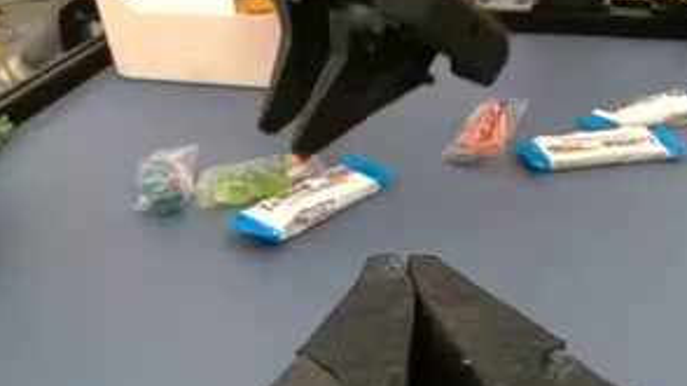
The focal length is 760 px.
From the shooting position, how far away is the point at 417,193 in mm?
408

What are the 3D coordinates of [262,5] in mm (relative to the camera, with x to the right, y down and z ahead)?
(-55, -128, 514)

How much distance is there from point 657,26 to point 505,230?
34.1 cm

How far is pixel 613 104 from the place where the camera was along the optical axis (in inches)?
19.70

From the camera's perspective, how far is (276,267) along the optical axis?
35.0 cm

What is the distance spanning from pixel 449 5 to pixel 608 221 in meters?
0.138

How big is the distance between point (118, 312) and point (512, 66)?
363 millimetres

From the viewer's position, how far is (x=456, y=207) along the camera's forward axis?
1.293ft

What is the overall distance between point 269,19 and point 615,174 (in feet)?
0.805

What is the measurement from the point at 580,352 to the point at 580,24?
404mm

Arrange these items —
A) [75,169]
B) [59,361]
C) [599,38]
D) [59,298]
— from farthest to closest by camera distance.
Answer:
[599,38] → [75,169] → [59,298] → [59,361]

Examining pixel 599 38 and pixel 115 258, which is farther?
pixel 599 38

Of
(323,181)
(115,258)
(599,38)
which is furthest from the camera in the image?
(599,38)

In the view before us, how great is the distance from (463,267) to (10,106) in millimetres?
330

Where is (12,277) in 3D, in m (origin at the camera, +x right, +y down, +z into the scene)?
(-0.154, 0.039, 0.350)

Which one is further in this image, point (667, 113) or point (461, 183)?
point (667, 113)

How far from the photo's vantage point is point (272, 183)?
0.411 m

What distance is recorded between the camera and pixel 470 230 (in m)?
0.373

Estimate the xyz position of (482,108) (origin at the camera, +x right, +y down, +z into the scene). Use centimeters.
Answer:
(8.7, -5.3, 47.5)

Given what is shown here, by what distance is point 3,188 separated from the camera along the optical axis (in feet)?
1.395

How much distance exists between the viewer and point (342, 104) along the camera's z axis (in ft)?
1.233

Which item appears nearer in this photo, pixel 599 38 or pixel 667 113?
pixel 667 113

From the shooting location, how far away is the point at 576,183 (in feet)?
1.346
